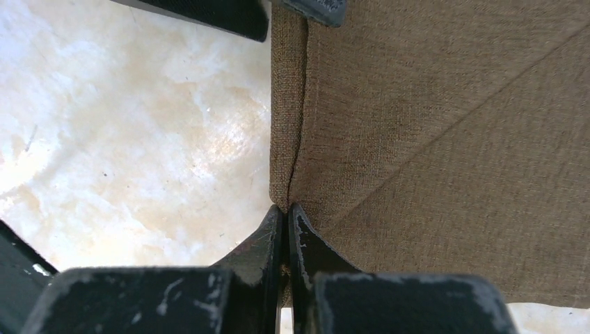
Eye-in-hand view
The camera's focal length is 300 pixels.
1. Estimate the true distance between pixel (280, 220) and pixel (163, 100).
approx. 0.114 m
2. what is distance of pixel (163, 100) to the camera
approx. 0.180 m
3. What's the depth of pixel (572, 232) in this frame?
approx. 0.189 m
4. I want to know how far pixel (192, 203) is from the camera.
approx. 0.195 m
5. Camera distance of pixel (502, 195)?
approx. 0.184 m
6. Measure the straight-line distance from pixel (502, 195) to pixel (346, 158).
approx. 0.101 m
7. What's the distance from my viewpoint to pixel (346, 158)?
approx. 0.175 m
